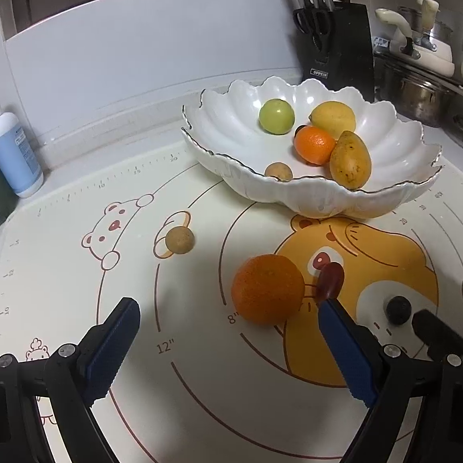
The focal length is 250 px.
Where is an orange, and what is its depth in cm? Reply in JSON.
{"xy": [267, 289], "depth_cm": 13.9}
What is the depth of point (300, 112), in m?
0.326
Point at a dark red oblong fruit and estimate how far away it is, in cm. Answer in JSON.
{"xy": [330, 281], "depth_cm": 15.6}
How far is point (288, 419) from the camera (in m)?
0.112
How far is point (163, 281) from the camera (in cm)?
18.4
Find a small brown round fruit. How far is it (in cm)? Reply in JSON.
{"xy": [181, 240], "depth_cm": 18.8}
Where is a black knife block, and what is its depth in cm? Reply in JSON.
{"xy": [348, 66], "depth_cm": 33.6}
